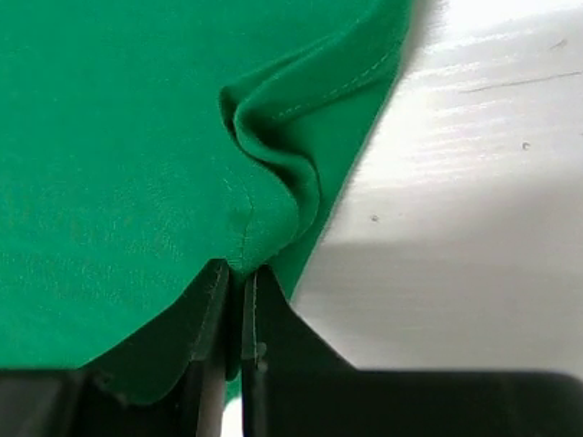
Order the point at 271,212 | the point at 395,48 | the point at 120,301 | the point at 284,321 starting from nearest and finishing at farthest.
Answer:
1. the point at 284,321
2. the point at 395,48
3. the point at 271,212
4. the point at 120,301

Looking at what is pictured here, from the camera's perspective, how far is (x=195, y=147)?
0.514 ft

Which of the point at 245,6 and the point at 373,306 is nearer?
the point at 245,6

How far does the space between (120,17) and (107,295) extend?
0.314 ft

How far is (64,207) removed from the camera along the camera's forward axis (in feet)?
0.604

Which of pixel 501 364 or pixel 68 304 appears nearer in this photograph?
pixel 501 364

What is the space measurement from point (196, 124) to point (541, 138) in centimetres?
8.6

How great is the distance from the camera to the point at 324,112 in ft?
0.459

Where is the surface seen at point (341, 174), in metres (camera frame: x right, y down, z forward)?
(0.013, -0.011, 0.147)

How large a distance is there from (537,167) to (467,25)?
0.119 ft

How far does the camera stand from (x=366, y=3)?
12.6 cm

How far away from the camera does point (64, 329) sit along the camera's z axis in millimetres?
212

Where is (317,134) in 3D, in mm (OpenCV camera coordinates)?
(6, -21, 143)

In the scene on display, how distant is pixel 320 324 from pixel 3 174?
0.118 metres

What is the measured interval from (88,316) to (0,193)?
5.4 centimetres

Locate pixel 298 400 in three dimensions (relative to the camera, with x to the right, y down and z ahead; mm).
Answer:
(0, 11, 34)

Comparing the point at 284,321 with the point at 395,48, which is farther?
the point at 395,48

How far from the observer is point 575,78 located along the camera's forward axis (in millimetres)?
121

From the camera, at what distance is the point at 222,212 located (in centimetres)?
16.1

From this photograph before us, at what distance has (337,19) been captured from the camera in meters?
0.129

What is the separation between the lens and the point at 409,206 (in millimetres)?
147

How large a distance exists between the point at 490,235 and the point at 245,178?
0.065 m

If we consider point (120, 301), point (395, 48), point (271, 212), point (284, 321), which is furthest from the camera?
point (120, 301)
